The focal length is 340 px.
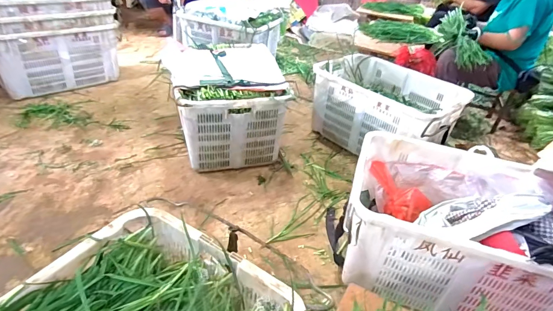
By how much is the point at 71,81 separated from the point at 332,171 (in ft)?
5.199

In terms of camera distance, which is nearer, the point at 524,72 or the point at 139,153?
the point at 139,153

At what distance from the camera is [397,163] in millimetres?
1235

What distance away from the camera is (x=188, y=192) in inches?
53.95

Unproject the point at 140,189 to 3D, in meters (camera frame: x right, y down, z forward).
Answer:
(-0.535, 0.134, 1.337)

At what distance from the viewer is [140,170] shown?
1.453 metres

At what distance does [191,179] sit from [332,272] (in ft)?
2.286

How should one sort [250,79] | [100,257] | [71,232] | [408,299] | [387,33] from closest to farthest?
[100,257], [408,299], [71,232], [250,79], [387,33]

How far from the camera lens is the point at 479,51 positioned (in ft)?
5.233

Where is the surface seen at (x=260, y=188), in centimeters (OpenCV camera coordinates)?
(-6.7, 13.8, 143.1)

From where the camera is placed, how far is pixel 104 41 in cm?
204.4

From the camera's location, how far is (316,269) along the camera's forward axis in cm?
112.4

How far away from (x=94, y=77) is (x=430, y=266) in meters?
2.064

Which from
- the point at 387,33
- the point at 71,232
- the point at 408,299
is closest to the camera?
the point at 408,299

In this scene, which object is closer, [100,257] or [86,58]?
[100,257]

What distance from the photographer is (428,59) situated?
1.855 m

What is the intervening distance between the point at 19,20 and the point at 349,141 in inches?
68.82

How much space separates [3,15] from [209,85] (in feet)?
3.876

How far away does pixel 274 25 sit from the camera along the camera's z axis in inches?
94.09

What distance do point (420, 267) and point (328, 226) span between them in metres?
0.433

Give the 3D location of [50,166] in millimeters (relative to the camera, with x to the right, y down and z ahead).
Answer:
(-925, 46, 1389)

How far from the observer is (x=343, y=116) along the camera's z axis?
1.674 m

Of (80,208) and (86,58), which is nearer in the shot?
(80,208)
